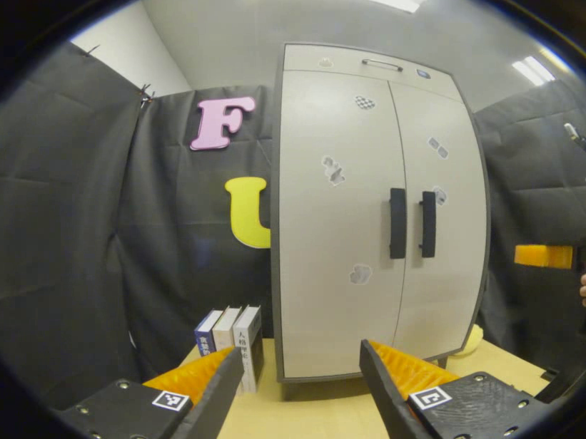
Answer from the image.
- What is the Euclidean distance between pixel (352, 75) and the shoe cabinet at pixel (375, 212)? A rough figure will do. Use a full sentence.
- Taking depth into account, pixel (352, 75) and the shoe cabinet at pixel (375, 212) are 42 centimetres apart.
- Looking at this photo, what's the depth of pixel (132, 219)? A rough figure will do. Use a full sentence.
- The distance between the lens and pixel (132, 219) is 92 centimetres.
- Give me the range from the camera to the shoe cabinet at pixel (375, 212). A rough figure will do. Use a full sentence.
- The camera sees the shoe cabinet at pixel (375, 212) at a depth of 46 centimetres.
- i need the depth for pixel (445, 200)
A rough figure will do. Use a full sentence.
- Pixel (445, 200) has a depth from the camera of 47 centimetres.
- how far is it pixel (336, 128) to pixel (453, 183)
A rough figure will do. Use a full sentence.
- The segment joining pixel (336, 128) and pixel (453, 183) has a length of 33 centimetres.
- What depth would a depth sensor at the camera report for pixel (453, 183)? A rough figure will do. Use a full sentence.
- The scene depth at pixel (453, 183) is 47 centimetres.
